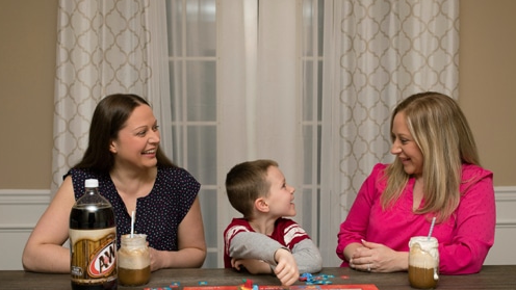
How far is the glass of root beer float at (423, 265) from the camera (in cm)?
152.7
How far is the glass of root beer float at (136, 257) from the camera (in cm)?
154.9
